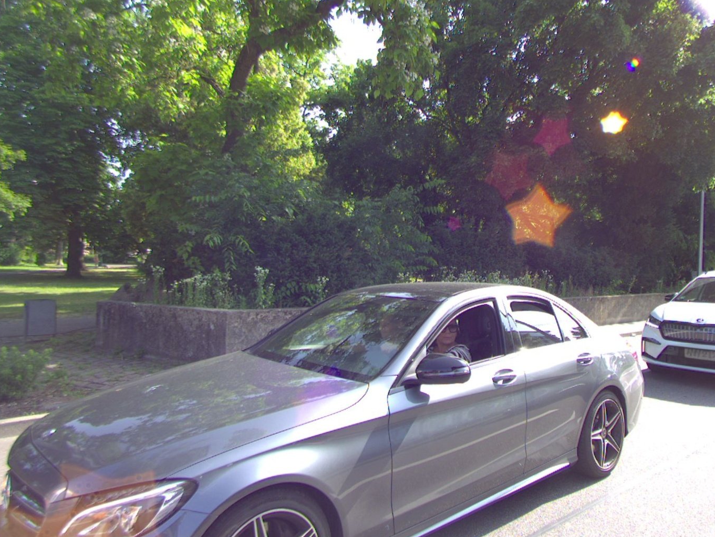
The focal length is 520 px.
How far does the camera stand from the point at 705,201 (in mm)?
19856

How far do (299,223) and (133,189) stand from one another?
1537 cm

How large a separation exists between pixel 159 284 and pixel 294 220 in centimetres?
256

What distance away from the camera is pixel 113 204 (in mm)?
32811

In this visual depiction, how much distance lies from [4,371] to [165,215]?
6.35 meters

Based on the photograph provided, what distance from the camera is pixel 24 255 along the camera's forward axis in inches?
2291

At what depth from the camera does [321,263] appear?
31.0ft

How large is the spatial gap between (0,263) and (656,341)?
194 feet

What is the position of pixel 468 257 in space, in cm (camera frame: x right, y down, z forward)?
(274, -25, 1275)

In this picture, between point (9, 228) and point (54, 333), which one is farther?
point (9, 228)

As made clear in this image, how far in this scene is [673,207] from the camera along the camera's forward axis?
2206 cm

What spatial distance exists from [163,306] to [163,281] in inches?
70.5

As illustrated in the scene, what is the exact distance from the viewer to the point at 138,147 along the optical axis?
38.2ft

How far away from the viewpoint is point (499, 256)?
13.1m

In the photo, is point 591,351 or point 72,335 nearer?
point 72,335

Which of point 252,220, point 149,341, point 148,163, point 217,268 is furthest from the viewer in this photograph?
point 148,163

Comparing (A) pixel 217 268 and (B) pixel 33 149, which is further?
(B) pixel 33 149

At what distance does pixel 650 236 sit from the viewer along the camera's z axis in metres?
18.0

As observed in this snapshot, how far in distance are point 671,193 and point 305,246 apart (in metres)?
17.5

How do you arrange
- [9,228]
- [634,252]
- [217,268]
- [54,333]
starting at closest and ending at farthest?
1. [217,268]
2. [54,333]
3. [634,252]
4. [9,228]

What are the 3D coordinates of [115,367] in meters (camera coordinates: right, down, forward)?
(-3.18, 1.26, 7.09)

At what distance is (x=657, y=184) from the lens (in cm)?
1881

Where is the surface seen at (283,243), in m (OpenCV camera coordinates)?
(-1.27, -0.41, 9.12)
